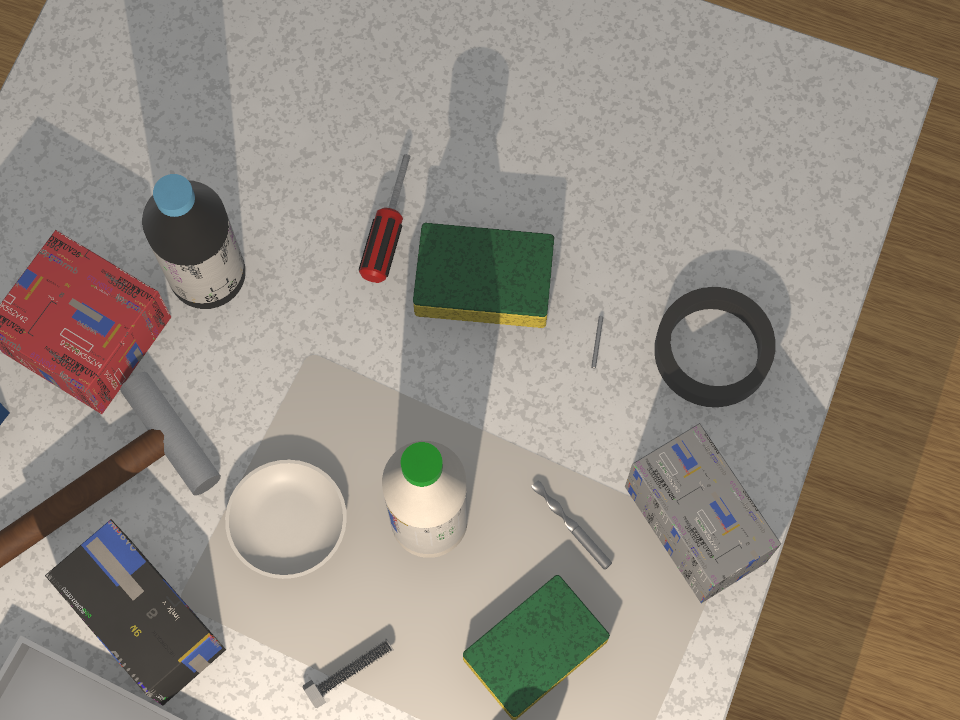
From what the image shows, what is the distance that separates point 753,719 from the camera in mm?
2074

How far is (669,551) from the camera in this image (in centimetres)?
140.3

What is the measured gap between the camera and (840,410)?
7.192ft

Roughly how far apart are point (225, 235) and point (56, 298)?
0.153 meters

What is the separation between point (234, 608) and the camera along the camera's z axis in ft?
4.589

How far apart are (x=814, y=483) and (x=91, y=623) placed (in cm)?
110.5

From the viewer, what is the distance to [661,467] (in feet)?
4.441

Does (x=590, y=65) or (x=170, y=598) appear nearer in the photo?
(x=170, y=598)

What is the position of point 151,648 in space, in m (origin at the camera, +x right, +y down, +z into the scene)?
(-0.249, 0.219, 1.314)

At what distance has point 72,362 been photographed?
4.575 feet

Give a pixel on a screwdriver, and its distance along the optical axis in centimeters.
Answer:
(384, 235), 147.2 centimeters

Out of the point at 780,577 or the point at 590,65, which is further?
the point at 780,577

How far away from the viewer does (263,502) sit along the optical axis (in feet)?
4.663

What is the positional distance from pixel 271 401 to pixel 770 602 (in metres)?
0.889

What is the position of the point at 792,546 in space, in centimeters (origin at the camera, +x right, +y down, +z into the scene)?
(38.6, 23.0, 213.9)

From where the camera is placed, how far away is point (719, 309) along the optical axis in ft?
4.842

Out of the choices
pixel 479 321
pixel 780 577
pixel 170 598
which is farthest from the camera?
pixel 780 577

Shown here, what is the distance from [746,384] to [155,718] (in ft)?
1.797
